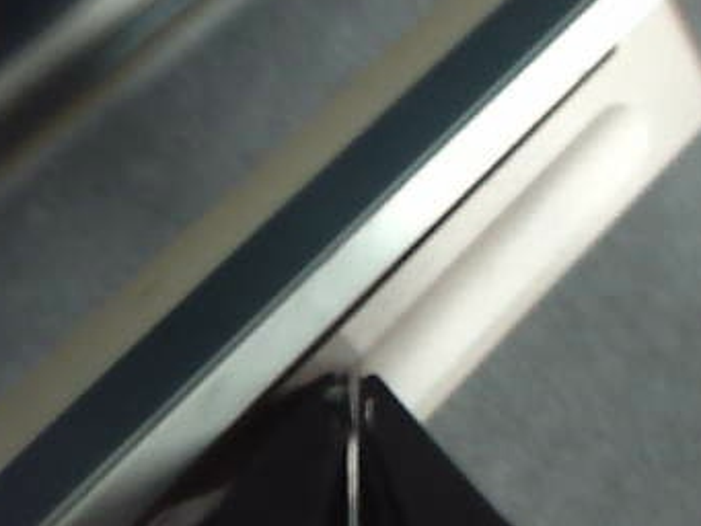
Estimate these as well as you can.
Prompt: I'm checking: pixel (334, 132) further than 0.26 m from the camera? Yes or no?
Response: no

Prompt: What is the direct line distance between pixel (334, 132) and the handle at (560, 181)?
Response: around 0.030 m

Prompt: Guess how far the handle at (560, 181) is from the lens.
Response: around 0.121 m

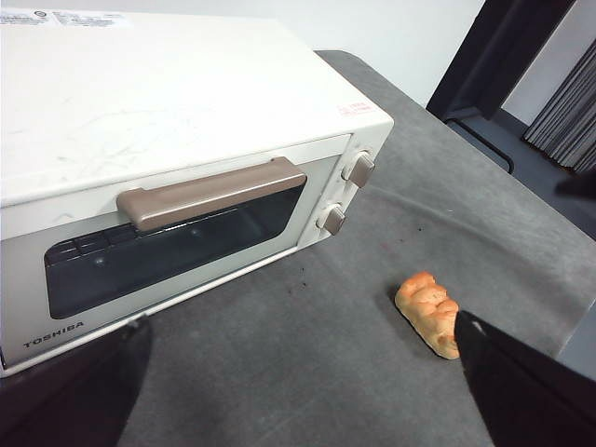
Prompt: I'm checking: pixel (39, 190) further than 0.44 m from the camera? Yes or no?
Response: no

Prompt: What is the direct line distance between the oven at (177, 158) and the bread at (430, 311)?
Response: around 0.351 m

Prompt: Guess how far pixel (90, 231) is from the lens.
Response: around 0.261 m

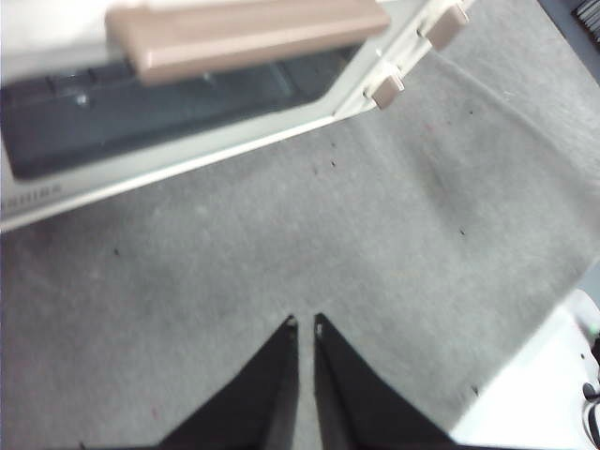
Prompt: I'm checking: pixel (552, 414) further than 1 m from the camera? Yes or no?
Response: no

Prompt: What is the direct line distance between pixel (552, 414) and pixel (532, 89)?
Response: around 0.468 m

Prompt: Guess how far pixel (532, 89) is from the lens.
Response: around 0.654 m

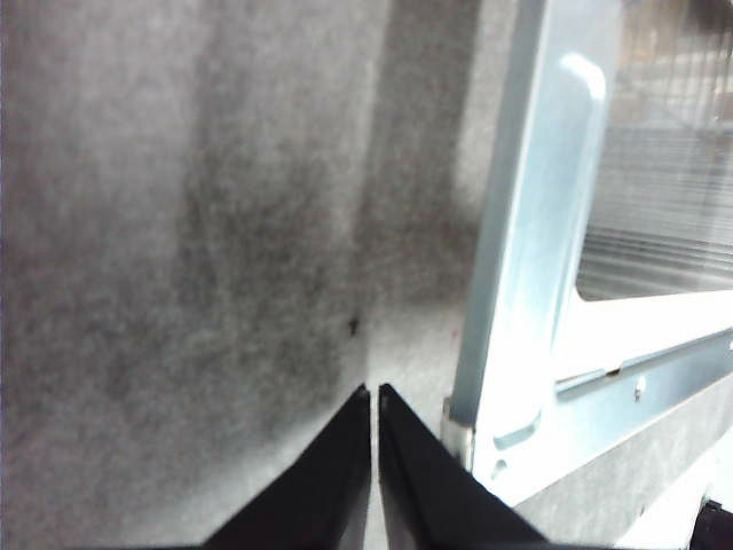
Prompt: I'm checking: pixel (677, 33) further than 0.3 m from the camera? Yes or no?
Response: no

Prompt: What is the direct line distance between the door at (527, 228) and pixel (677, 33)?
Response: around 0.199 m

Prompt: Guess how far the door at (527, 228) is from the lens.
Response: around 0.094 m

